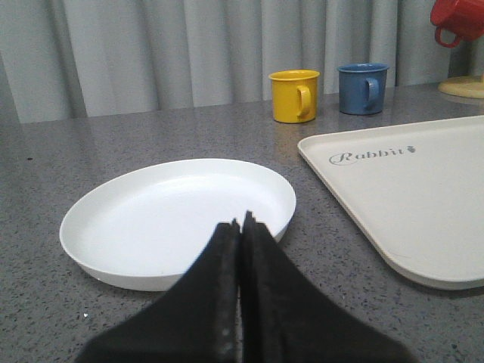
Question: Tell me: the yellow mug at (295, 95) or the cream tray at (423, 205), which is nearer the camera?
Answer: The cream tray.

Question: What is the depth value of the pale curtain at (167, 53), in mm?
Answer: 693 mm.

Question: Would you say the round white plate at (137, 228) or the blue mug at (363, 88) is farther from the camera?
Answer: The blue mug.

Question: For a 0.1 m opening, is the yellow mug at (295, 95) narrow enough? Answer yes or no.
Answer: Yes.

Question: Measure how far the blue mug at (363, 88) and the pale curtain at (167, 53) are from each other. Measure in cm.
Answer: 36 cm.

